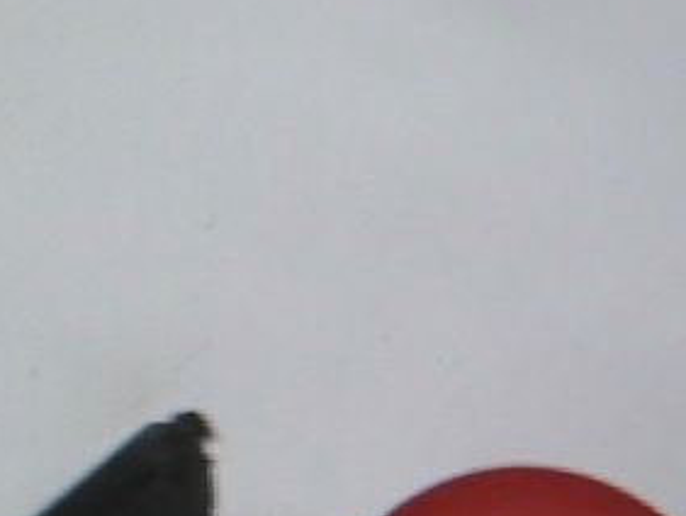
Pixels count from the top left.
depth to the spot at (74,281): 7.3 in
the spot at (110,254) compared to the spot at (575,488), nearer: the spot at (575,488)
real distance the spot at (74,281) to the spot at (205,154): 1.1 in
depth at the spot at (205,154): 7.8 in
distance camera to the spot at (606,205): 7.9 in
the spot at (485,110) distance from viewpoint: 8.1 in
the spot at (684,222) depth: 7.9 in
